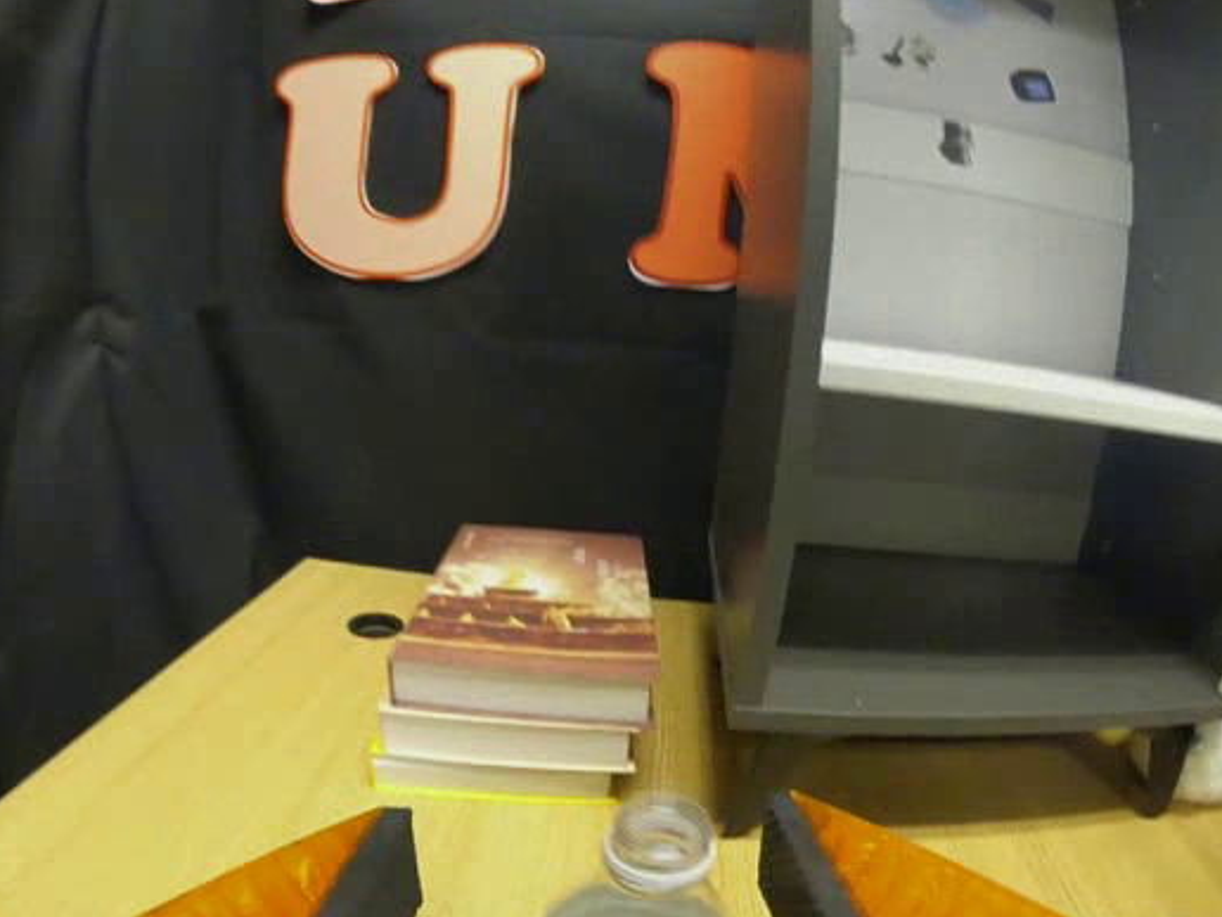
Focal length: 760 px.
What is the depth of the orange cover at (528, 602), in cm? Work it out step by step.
Real size ~ 17.7 cm
Endpoints: (424, 594), (653, 612)
Apparent size = sqrt((653 - 424)**2 + (612 - 594)**2) = 230 px
Distance = focal length * real size / apparent size = 760 * 17.7 / 230 = 58.5 cm
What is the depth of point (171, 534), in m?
0.940
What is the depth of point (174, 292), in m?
0.886
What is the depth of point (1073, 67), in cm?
52.9
